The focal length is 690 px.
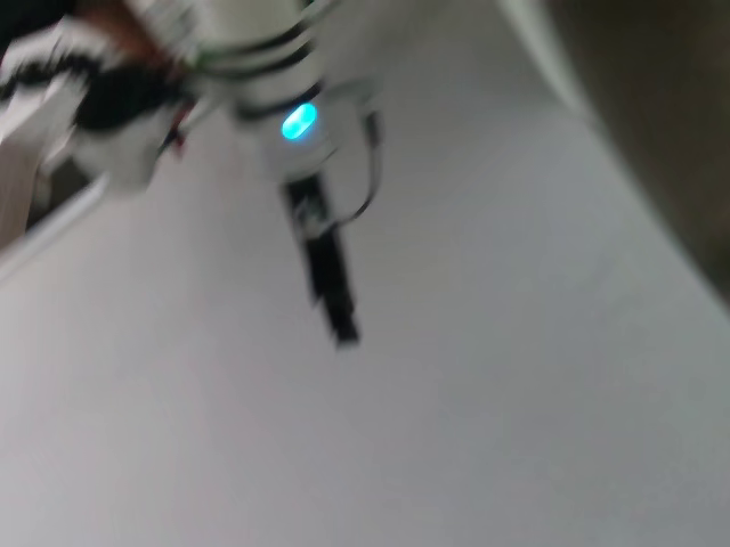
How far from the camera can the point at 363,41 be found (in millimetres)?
677

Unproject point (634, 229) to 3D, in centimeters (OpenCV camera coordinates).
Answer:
(21.8, -3.7, 55.1)

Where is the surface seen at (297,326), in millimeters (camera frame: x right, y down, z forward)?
(-54, 45, 616)

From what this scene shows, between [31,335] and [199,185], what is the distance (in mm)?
234

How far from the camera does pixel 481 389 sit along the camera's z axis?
55.3cm

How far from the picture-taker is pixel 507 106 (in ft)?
2.010

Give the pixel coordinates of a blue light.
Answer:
(299, 121)

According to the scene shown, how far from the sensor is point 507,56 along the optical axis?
0.625 m

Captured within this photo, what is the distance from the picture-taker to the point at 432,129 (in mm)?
631

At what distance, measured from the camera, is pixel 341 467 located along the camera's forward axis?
0.562 m

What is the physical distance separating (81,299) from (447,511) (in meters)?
0.423

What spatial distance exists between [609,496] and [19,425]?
54.1 centimetres

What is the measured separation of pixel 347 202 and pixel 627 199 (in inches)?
9.40

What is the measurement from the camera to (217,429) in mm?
609

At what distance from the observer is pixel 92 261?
28.35 inches
